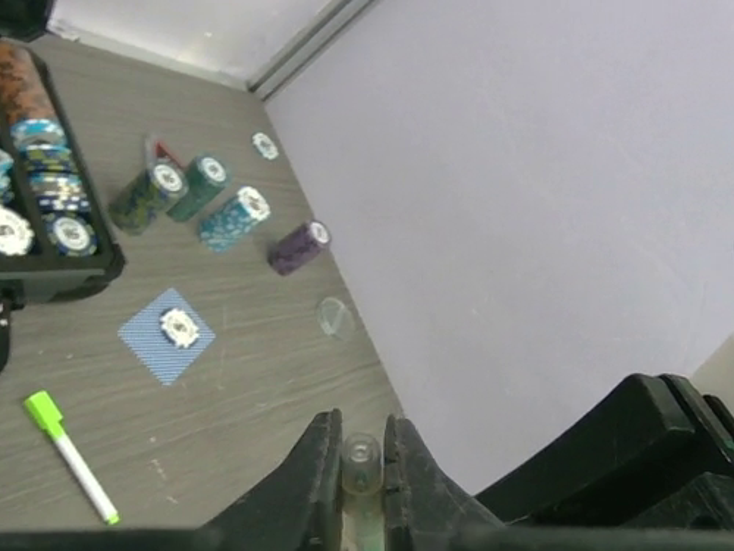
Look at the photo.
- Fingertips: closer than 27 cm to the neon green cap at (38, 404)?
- No.
